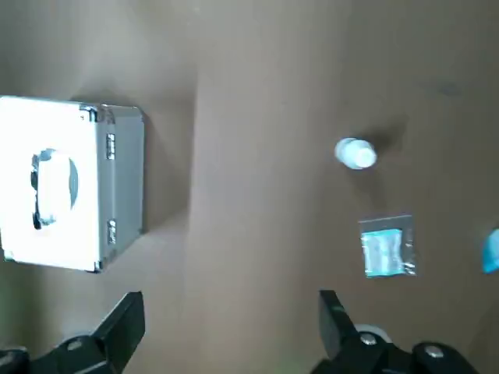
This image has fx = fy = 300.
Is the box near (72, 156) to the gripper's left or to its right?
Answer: I'm going with left.
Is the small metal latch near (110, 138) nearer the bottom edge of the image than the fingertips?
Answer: No.
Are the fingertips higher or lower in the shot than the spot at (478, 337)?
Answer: The fingertips are higher in the shot.
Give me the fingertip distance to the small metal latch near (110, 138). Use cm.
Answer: Estimated at 36.8 centimeters.
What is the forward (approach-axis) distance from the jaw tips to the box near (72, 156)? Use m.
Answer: Around 0.271 meters forward.
